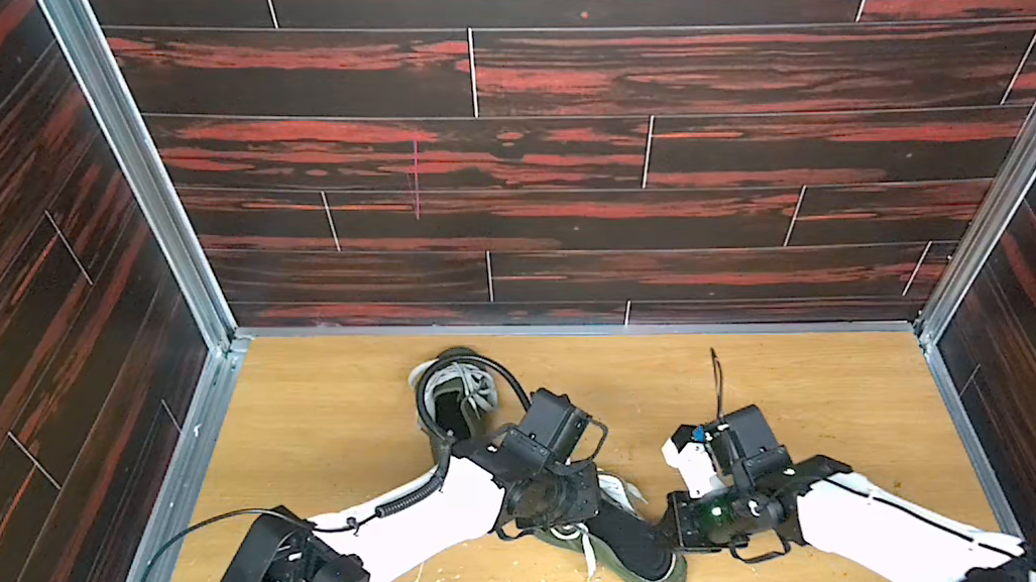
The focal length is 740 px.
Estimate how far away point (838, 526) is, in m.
0.613
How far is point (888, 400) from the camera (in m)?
1.134
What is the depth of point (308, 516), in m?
0.526
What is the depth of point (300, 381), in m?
1.163
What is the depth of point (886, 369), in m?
1.182
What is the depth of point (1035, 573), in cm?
50.8
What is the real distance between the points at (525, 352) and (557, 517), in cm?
45.7
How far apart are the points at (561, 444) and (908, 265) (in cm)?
74.8
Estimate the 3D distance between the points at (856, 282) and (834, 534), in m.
0.689
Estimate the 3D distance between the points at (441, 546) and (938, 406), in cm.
87.5
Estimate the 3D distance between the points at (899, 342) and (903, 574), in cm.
75.9
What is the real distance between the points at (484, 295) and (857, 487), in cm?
71.6
